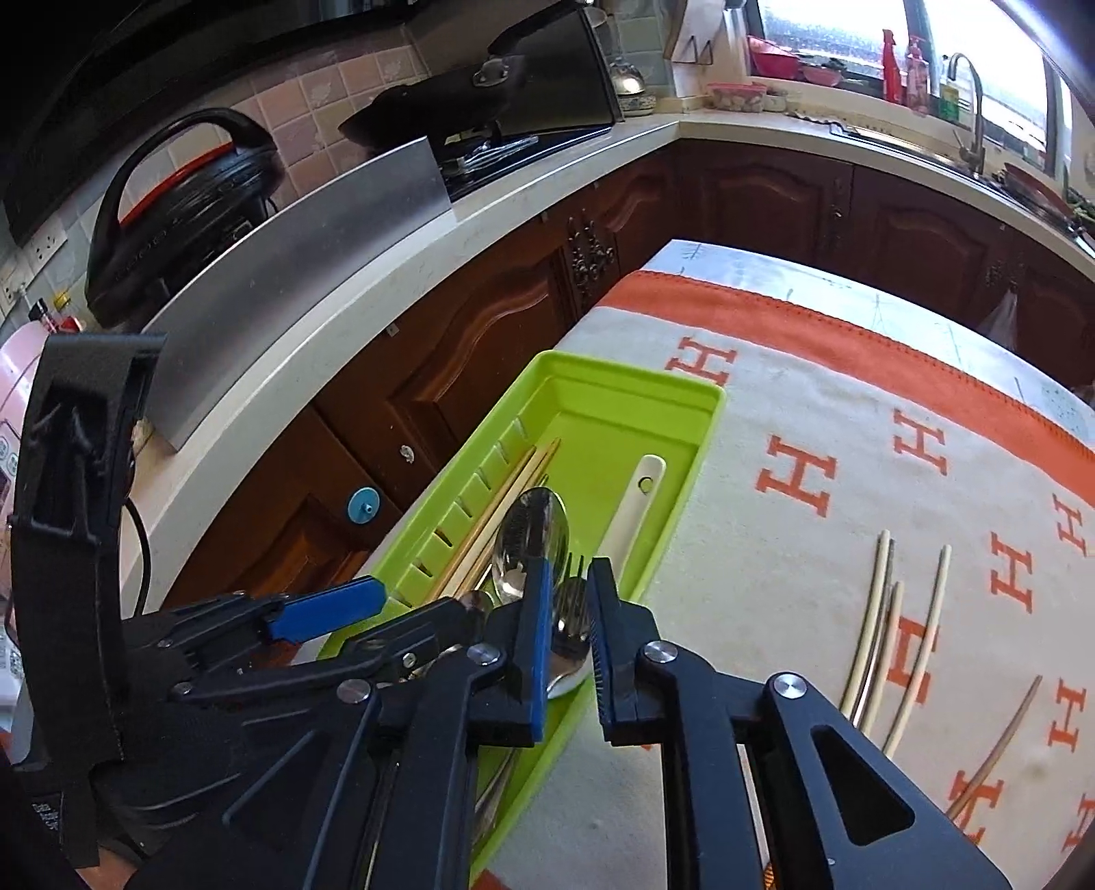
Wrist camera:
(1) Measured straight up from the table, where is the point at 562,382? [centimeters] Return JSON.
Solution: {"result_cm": 2.5}
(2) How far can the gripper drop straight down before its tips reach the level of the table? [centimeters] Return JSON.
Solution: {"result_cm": 7.8}
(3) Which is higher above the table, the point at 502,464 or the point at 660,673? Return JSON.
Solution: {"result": "point at 660,673"}
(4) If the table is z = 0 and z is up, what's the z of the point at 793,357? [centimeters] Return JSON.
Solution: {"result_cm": 0.0}
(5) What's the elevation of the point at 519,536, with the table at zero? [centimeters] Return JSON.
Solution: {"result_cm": 2.6}
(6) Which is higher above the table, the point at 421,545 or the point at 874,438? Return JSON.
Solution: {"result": "point at 421,545"}
